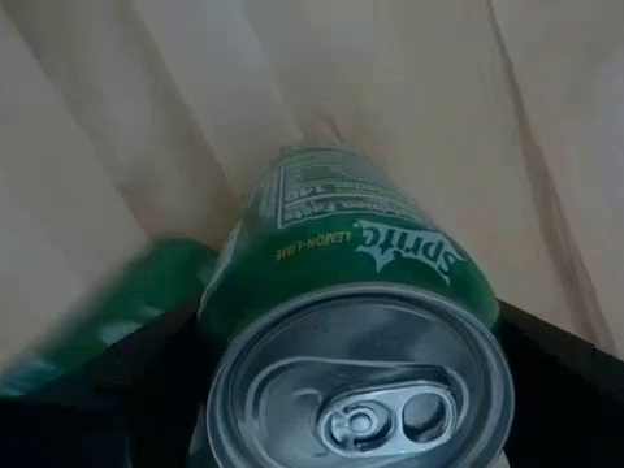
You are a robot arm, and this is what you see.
From the green can at (355, 220), how far is pixel (96, 66)? 166 mm
the depth at the green can at (355, 220)? 78 mm
Which sits in front relative to the camera, pixel (427, 172) or pixel (333, 324)? Pixel (333, 324)
What is the distance between the camera and pixel (138, 206)? 206 mm
Pixel (544, 273) — depth? 219 mm
Is pixel (365, 404) less than 100 mm out from the lens? Yes
